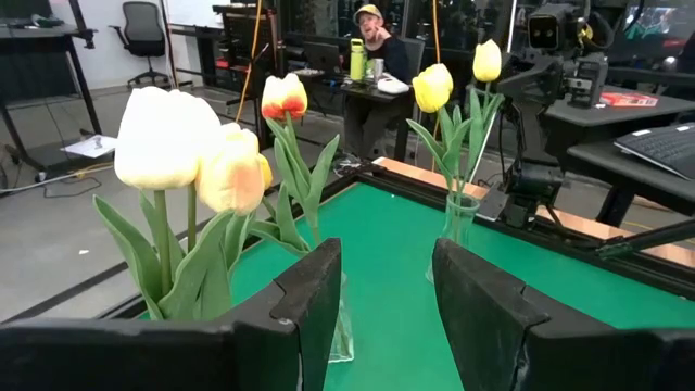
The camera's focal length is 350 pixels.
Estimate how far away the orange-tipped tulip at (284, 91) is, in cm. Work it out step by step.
Physical span ≈ 3.8 cm
Edge pixels: (284, 77), (284, 117)
Apparent span = 117 - 77 = 40 px
Depth = focal length * physical span / apparent span = 350 * 3.8 / 40 = 33.2 cm
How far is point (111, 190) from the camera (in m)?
2.362
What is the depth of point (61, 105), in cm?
346.5
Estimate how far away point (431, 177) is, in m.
0.886
